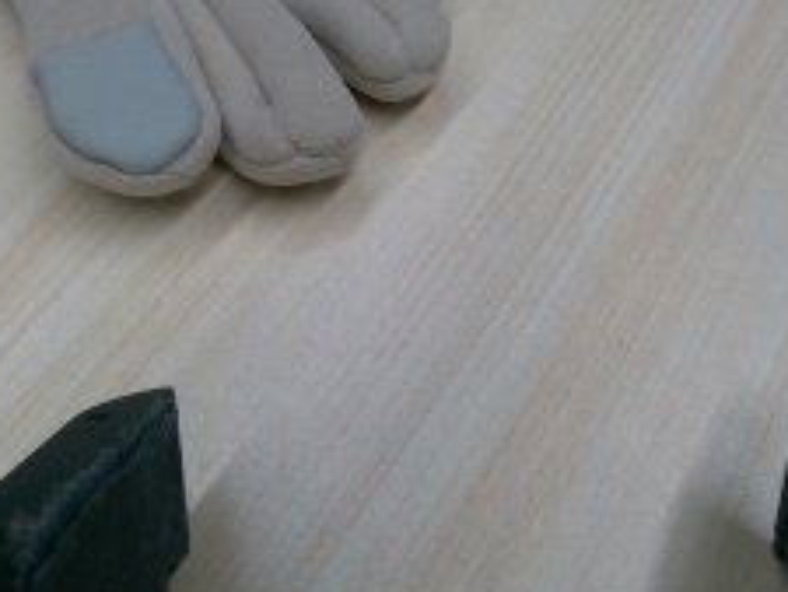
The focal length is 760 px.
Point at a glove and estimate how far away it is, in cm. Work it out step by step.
Location: (197, 61)
Edge pixels: (33, 80), (436, 80)
Size in pixels = 436 - 33 = 403 px
Real size: about 6.7 cm
Distance = focal length * real size / size in pixels = 760 * 6.7 / 403 = 12.6 cm
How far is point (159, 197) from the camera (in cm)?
13.1
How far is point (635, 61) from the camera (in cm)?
14.9
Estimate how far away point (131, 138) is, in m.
0.12
